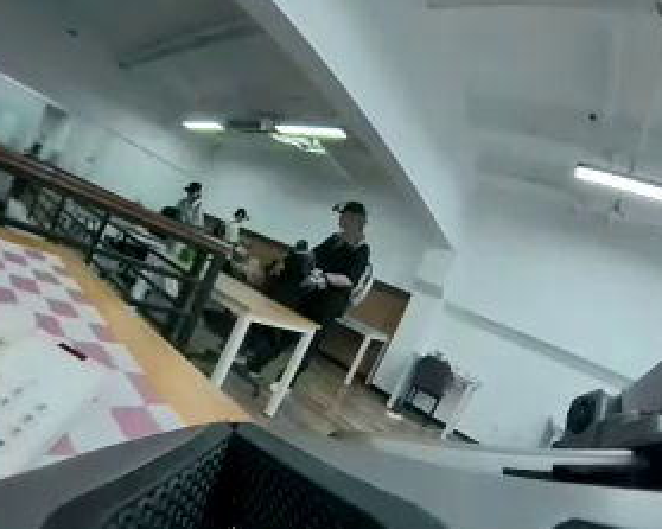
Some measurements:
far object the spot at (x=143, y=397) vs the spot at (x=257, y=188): The spot at (x=257, y=188).
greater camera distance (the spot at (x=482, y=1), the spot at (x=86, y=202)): The spot at (x=482, y=1).
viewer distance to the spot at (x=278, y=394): 2.49 meters.
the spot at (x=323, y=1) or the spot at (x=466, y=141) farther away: The spot at (x=466, y=141).
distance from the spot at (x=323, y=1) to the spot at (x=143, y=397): 2.12 meters.
